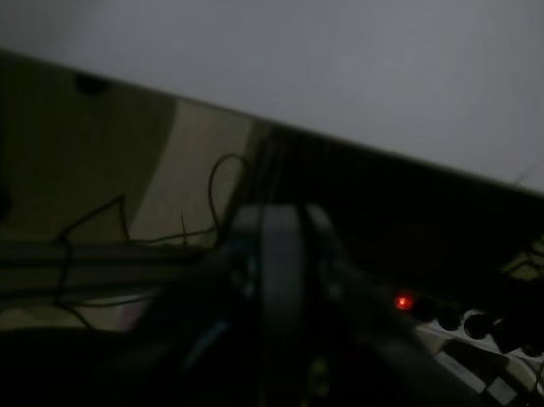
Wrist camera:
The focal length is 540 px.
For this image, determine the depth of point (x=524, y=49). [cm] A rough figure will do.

20 cm

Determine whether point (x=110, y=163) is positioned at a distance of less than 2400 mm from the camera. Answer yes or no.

yes

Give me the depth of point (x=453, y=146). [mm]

207 mm

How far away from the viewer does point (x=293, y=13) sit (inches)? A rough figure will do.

9 in

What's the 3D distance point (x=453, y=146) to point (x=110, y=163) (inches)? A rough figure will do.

42 in

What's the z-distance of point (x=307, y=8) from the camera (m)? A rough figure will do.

0.24 m

